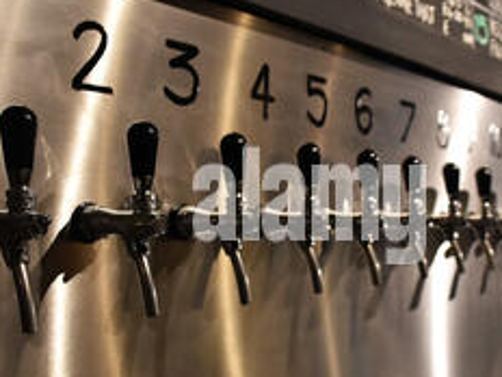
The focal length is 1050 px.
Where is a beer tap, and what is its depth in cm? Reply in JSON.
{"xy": [11, 219], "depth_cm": 103.0}
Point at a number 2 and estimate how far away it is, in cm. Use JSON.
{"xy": [91, 59], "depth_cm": 120.0}
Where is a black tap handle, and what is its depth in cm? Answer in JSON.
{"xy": [18, 144], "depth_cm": 103.6}
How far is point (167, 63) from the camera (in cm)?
129.4
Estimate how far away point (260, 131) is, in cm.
143.8
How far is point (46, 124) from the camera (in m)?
1.150
